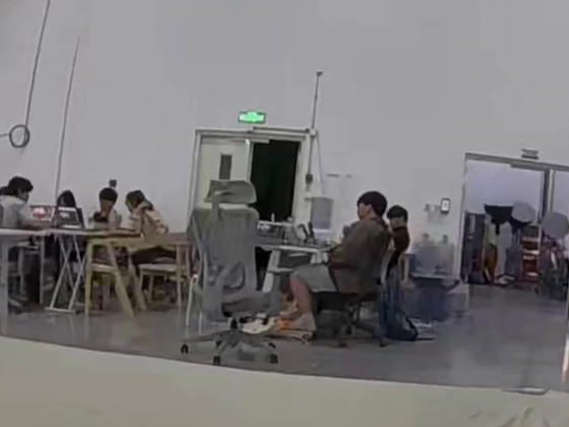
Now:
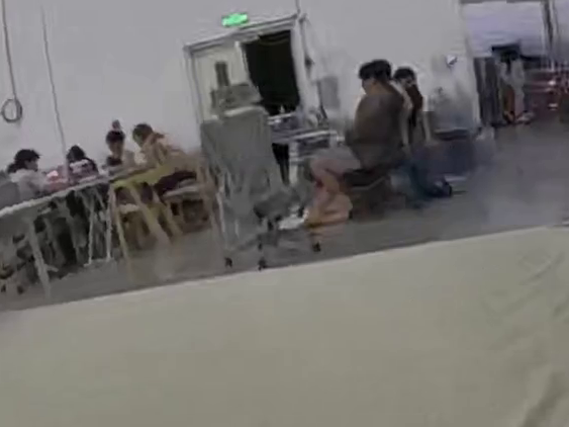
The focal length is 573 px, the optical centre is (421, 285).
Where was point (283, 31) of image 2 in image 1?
[293, 142]
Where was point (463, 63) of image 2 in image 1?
[455, 214]
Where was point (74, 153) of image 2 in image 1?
[65, 197]
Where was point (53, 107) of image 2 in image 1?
[58, 147]
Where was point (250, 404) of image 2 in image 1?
out of view
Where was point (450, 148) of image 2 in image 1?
[424, 293]
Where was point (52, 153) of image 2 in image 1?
[44, 190]
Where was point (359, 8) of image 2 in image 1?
[370, 140]
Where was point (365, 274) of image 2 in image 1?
[317, 396]
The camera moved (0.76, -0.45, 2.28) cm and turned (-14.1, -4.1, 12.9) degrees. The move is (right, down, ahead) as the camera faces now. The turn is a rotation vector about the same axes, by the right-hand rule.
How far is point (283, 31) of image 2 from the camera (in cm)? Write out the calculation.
Same point in image 1: (293, 142)
Lens distortion: too large to triangulate
Estimated depth ~ 644.6 cm
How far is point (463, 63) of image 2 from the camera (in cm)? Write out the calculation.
Same point in image 1: (455, 214)
Lens distortion: too large to triangulate
Estimated depth ~ 675.6 cm
